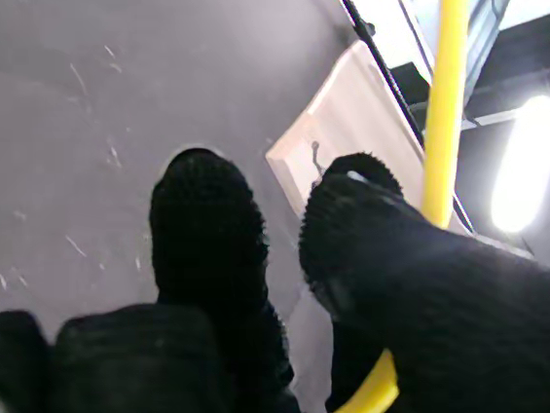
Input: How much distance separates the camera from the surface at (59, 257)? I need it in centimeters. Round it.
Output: 50
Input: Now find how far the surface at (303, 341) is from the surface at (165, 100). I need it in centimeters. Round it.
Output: 38
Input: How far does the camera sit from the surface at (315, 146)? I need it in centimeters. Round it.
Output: 87
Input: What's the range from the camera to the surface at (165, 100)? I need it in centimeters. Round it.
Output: 64
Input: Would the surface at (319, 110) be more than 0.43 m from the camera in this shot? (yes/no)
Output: yes
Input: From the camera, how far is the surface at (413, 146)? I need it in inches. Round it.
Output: 46
